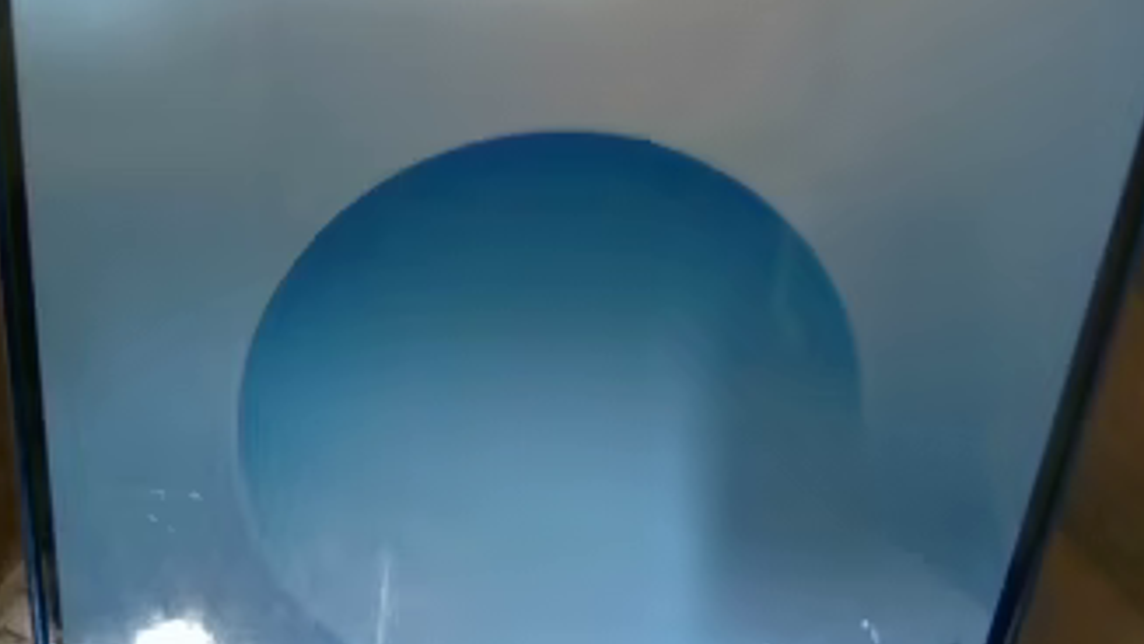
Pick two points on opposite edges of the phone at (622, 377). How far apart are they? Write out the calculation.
Real span ≈ 7.6 cm
Opposite edges: (15, 377), (1093, 377)
Apparent span = 1093 - 15 = 1078 px
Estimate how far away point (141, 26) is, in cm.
6.9
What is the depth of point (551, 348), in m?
0.078
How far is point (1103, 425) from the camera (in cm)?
9.2
